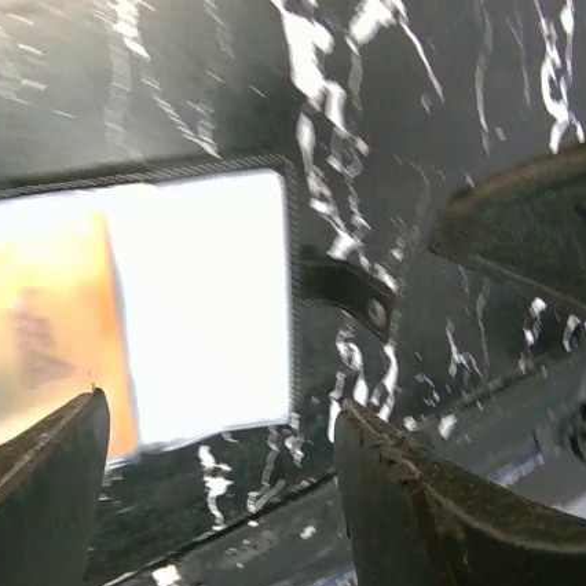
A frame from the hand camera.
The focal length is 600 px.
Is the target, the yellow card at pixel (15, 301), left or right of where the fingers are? Left
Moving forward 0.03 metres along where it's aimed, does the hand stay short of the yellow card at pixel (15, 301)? Yes
